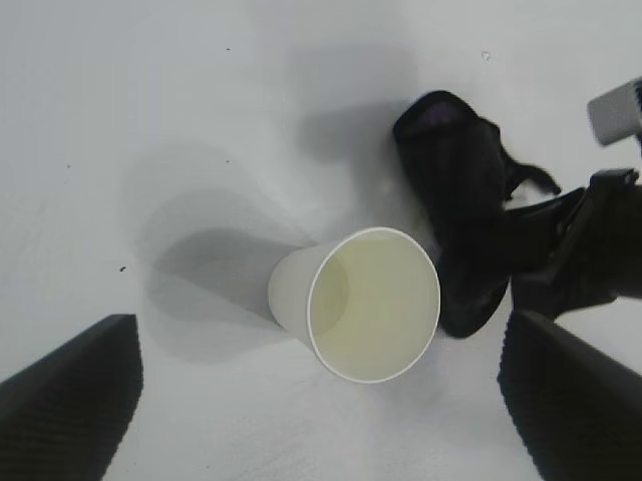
Q1. does point column 61, row 153 sit further than 20 cm away from the lens
a: Yes
b: No
A1. a

Q2. Please tell me the depth of point column 13, row 365 as seen from the camera.
a: 48 cm
b: 24 cm
c: 93 cm
A2. b

Q3. Work out how far point column 100, row 252 is from the camera's viewpoint.
a: 42 cm
b: 26 cm
A3. b

Q4. What's the z-distance of point column 544, row 279 from the camera?
a: 17 cm
b: 46 cm
c: 28 cm
A4. c

Q5. How much farther into the scene does point column 292, row 433 lie than point column 548, row 354?
a: 9 cm
b: 20 cm
A5. b

Q6. Give me the range from the camera to point column 250, row 258.
a: 53 cm
b: 17 cm
c: 30 cm
A6. c

